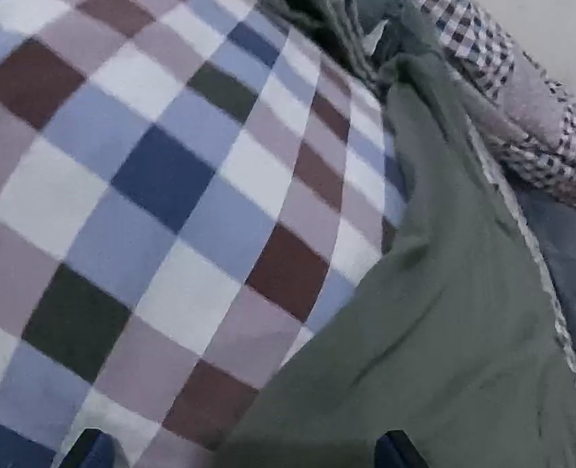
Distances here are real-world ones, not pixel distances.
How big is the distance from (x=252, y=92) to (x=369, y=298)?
0.090m

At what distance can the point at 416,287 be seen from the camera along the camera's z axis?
17.3 cm

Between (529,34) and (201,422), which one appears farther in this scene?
(529,34)

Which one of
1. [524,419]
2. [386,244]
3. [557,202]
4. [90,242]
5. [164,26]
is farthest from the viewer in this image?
[557,202]

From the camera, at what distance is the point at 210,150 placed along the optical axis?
12.9 centimetres

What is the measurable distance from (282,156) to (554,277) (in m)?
1.036

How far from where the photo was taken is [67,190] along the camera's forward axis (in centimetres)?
9.9

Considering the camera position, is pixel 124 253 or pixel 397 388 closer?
pixel 124 253

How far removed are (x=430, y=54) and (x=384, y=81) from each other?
8.7 cm

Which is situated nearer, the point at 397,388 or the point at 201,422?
the point at 201,422

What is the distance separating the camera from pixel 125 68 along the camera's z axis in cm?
12.0

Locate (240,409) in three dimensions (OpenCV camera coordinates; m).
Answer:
(-0.014, 0.052, 0.116)

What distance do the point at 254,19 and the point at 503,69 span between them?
0.935 metres

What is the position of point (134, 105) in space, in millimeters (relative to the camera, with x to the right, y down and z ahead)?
(-45, -41, 117)

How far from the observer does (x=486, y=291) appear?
9.27 inches

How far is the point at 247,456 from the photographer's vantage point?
11.1 centimetres

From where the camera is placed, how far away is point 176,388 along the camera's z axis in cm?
10.7

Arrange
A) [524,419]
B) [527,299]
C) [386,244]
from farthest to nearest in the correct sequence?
[527,299] → [524,419] → [386,244]

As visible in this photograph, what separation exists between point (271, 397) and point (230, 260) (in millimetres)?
44

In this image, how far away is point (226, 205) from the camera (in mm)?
126

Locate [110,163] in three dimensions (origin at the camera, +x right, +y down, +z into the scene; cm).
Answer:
(-4.8, -2.1, 10.7)

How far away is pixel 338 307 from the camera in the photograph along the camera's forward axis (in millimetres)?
140
